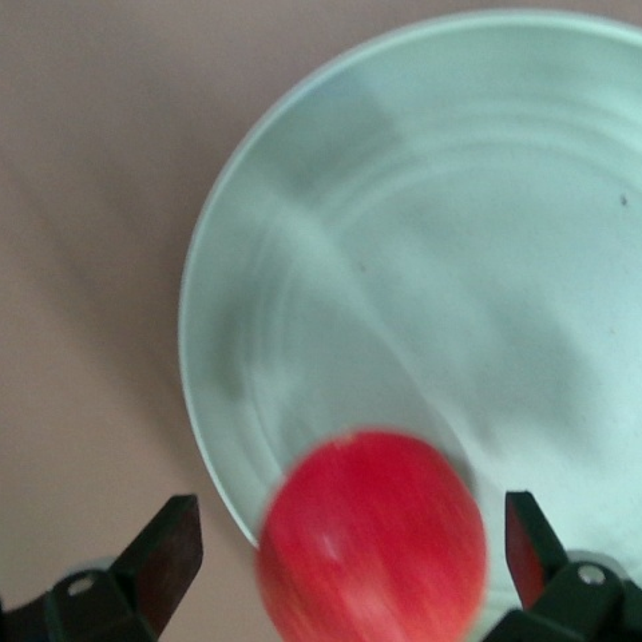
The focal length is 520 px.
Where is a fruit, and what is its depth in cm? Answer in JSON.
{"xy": [373, 555], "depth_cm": 13.4}
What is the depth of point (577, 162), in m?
0.16
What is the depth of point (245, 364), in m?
0.21
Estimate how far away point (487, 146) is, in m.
0.17
